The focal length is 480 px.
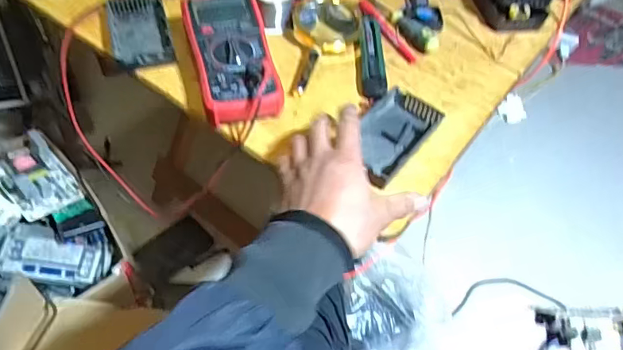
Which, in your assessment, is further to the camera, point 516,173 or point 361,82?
point 516,173

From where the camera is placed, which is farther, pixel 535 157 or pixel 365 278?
pixel 535 157

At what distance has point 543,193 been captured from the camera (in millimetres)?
1290

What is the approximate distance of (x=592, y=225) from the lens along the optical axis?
1.206 m

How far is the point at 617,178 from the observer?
4.170ft

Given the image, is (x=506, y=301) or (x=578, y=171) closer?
(x=506, y=301)

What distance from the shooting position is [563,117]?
1.476 meters

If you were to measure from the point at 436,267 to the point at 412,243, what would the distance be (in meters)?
0.347

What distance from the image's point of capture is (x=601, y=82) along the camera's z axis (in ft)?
4.875

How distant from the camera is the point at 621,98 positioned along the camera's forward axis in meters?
1.440

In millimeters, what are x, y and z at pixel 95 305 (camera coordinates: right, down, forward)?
(-284, 171, 627)

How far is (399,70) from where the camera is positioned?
0.604m

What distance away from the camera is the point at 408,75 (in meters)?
0.602

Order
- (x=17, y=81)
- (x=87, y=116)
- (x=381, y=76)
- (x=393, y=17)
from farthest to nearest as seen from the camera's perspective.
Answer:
(x=87, y=116)
(x=17, y=81)
(x=393, y=17)
(x=381, y=76)

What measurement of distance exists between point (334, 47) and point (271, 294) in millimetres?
396

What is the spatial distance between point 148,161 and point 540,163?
1062 millimetres

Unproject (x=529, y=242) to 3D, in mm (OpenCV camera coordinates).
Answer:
(586, 181, 1283)

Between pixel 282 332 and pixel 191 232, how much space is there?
2.561 feet

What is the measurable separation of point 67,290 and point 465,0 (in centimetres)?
81.8

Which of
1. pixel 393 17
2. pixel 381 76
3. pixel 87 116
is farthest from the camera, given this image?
pixel 87 116

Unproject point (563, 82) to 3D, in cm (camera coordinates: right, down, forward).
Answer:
(81.0, -29.7, 153.4)

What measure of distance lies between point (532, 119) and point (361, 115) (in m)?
1.102

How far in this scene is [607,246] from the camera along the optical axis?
117.9 centimetres
